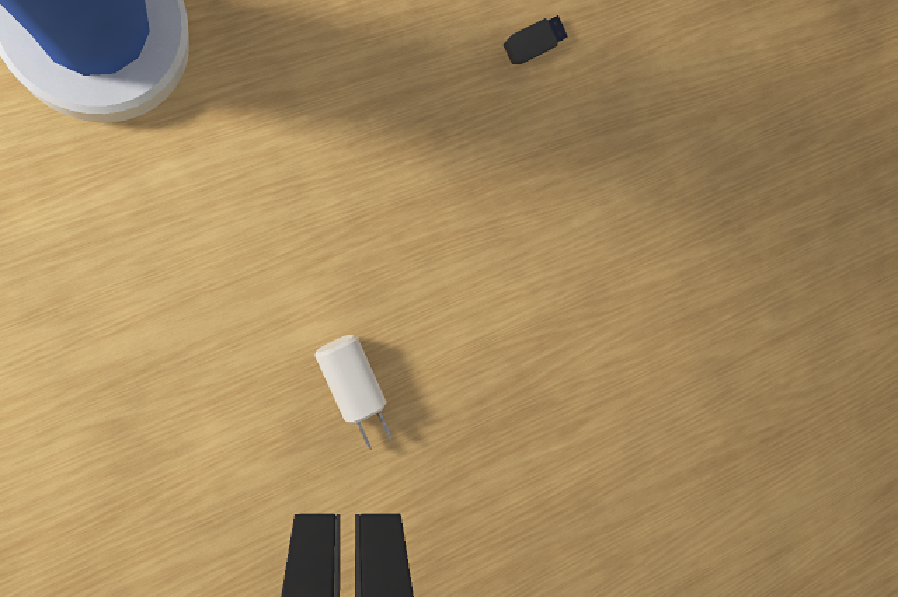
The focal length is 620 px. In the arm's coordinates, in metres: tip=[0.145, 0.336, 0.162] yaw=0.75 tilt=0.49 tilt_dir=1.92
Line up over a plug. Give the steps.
Plug: at (535, 39)
Spot straight below the gripper: (263, 366)
Offset right in the image ~ 0.157 m
Offset up in the image ~ 0.188 m
Image right, in the arm's axes = (cos(yaw), sin(yaw)) = (cos(0.75), sin(0.75)) = (0.732, 0.682)
Image up, in the arm's axes = (-sin(yaw), cos(yaw)) = (-0.682, 0.732)
Move = offset right * image right + offset up * image up = 0.157 * (0.732, 0.682) + 0.188 * (-0.682, 0.732) = (-0.013, 0.245) m
New position = tip + move = (0.145, 0.336) + (-0.013, 0.245) = (0.132, 0.581) m
Distance to move = sqrt((-0.013)**2 + 0.245**2) = 0.245 m
Lined up before moving (within 0.02 m)? 0.245 >= 0.02, so no
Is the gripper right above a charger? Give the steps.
Charger: at (352, 381)
Spot straight below the gripper: (263, 366)
Offset right in the image ~ 0.046 m
Offset up in the image ~ -0.007 m
Image right, in the arm's axes = (cos(yaw), sin(yaw)) = (cos(0.75), sin(0.75)) = (0.732, 0.682)
Image up, in the arm's axes = (-sin(yaw), cos(yaw)) = (-0.682, 0.732)
Move = offset right * image right + offset up * image up = 0.046 * (0.732, 0.682) + (-0.007) * (-0.682, 0.732) = (0.038, 0.026) m
New position = tip + move = (0.145, 0.336) + (0.038, 0.026) = (0.183, 0.362) m
Distance to move = sqrt(0.038**2 + 0.026**2) = 0.046 m
Lined up (within 0.02 m)? 0.046 >= 0.02, so no
